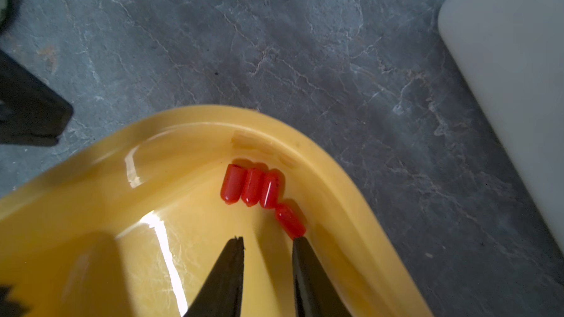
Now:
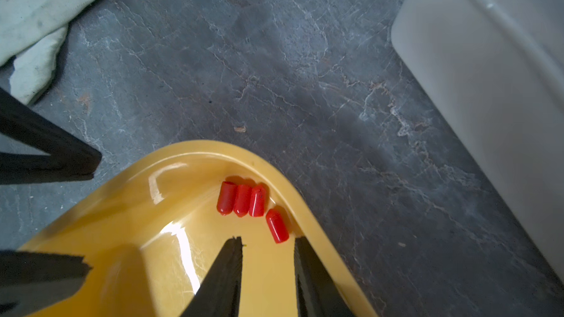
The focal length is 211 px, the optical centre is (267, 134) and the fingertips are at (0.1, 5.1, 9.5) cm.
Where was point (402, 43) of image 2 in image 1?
[452, 28]
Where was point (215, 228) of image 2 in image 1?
[214, 219]
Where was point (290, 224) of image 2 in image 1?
[307, 221]
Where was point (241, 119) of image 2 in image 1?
[255, 98]
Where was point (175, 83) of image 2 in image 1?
[172, 45]
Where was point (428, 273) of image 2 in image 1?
[455, 287]
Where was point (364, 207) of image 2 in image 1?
[391, 212]
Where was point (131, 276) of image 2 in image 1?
[102, 270]
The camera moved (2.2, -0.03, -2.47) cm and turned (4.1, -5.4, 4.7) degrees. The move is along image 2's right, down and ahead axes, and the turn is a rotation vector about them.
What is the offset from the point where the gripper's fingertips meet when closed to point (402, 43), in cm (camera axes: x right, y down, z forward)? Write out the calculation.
In image 1: (452, 28)
Lens distortion: small
With the camera's turn undone = (452, 28) rotated by (-4.1, 5.4, -4.7) degrees = (473, 22)
Shift in x = 473 - 402 = 71 px
Pixels from centre = 473 - 267 = 206 px
Depth = (focal length × move right - pixels from centre × move ahead) / shift = (211 × 2.2 - 206 × (-2.47)) / 71 = (464.2 - (-508.82)) / 71 = 973.02 / 71 = 13.7 cm
Right of the camera ≈ 8.8 cm
Down from the camera ≈ -5.6 cm
From the fingertips = (right, down, depth) - fingertips = (8.8, -5.6, 13.7) - (0.1, 5.1, 9.5) = (8.7, -10.7, 4.2) cm
Is that point where the fingertips would close? no
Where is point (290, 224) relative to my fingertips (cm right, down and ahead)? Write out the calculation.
In image 1: (307, 221)
Lens distortion: small
With the camera's turn undone = (307, 221) rotated by (-4.1, 5.4, -4.7) degrees = (338, 237)
Shift in x = 338 - 290 = 48 px
Pixels from centre = 338 - 267 = 71 px
Depth = (focal length × move right - pixels from centre × move ahead) / shift = (211 × 2.2 - 71 × (-2.47)) / 48 = (464.2 - (-175.37)) / 48 = 639.57 / 48 = 13.3 cm
Right of the camera ≈ 1.5 cm
Down from the camera ≈ 5.3 cm
From the fingertips = (right, down, depth) - fingertips = (1.5, 5.3, 13.3) - (0.1, 5.1, 9.5) = (1.4, 0.2, 3.8) cm
Is that point where the fingertips would close? no
